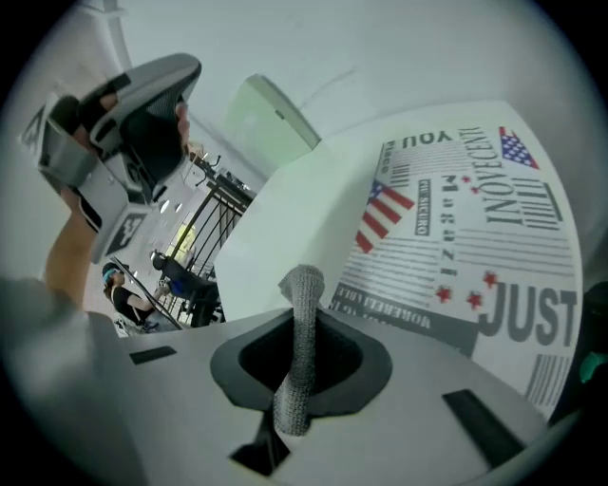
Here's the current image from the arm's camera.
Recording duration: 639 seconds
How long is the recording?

The recording is 639 seconds long.

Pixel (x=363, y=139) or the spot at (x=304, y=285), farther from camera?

Pixel (x=363, y=139).

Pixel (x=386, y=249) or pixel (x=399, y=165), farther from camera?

Pixel (x=399, y=165).

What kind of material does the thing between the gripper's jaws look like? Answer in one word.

Fabric

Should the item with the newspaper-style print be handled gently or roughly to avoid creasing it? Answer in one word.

Gently

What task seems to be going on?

Someone seems to be using a hand-held gripper to handle a piece of grey textured material near a white surface.

